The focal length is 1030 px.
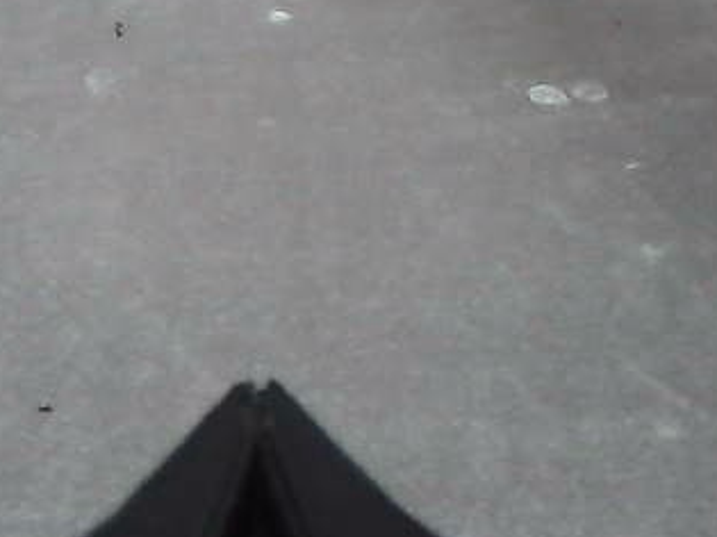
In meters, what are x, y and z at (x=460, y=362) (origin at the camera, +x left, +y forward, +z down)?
(-0.029, 0.304, 0.027)

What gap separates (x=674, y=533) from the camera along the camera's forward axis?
0.262 meters

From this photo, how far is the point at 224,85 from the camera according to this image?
42.8 centimetres

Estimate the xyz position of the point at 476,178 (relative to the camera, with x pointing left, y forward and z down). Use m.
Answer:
(-0.043, 0.380, -0.033)

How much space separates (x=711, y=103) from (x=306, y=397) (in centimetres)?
23.4

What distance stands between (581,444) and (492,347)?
0.041 metres

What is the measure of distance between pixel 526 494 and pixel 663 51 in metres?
0.267

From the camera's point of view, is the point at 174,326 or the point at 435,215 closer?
the point at 174,326

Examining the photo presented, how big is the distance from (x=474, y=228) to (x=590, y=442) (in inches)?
3.80

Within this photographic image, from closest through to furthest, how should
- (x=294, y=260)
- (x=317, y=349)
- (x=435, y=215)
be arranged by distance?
(x=317, y=349), (x=294, y=260), (x=435, y=215)

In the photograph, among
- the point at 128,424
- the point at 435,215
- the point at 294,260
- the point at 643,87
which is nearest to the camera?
the point at 128,424

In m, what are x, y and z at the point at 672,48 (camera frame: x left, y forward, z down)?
(-0.138, 0.469, -0.098)

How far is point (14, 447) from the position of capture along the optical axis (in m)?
0.269

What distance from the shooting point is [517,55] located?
1.504ft

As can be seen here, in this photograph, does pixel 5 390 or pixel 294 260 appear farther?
pixel 294 260

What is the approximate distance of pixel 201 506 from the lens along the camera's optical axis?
0.317 ft

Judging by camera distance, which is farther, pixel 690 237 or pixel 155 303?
pixel 690 237

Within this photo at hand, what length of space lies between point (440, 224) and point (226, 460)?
25.7 cm

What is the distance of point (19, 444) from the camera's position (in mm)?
270

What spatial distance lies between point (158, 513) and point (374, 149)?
12.10 inches

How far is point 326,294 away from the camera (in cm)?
32.5

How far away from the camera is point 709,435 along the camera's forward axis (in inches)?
11.32

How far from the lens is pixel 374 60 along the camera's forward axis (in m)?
0.452
